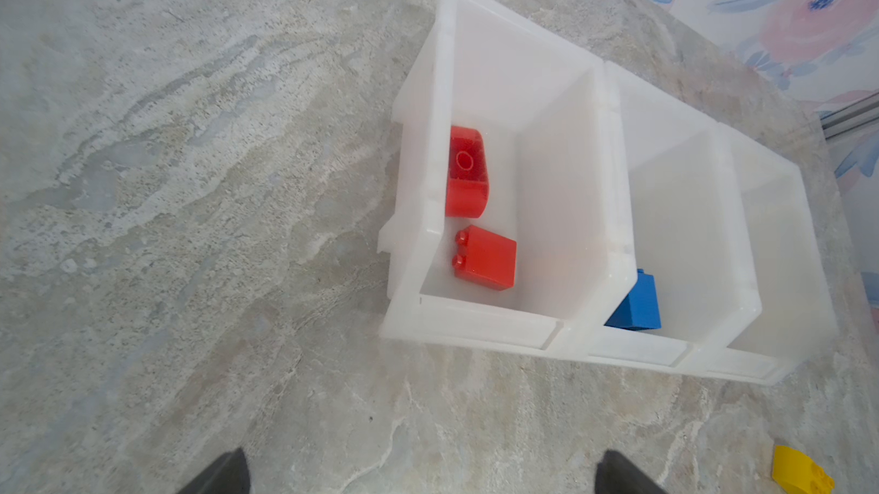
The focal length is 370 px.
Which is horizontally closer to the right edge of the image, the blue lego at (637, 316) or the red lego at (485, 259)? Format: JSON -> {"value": "the blue lego"}
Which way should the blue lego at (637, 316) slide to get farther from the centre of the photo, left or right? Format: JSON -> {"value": "right"}
